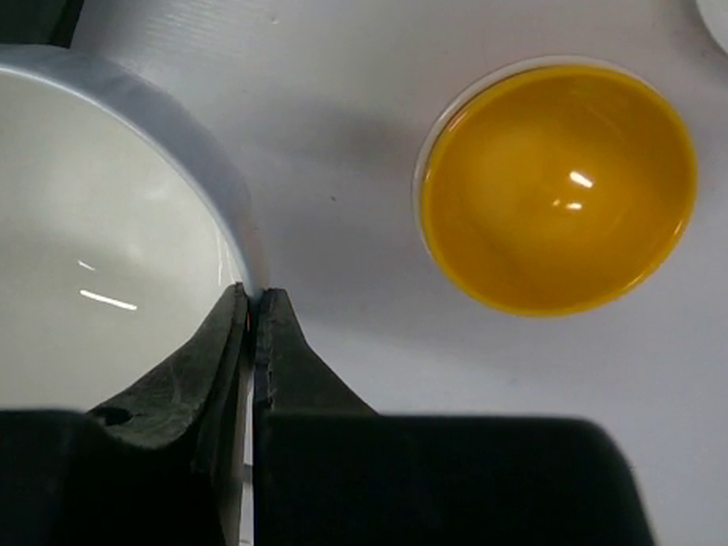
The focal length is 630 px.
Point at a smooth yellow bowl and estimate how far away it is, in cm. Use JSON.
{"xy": [560, 178], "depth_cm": 29.6}
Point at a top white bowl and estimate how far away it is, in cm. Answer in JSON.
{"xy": [24, 226], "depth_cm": 18.9}
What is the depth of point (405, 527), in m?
0.03
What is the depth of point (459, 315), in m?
0.36
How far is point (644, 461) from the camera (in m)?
0.38
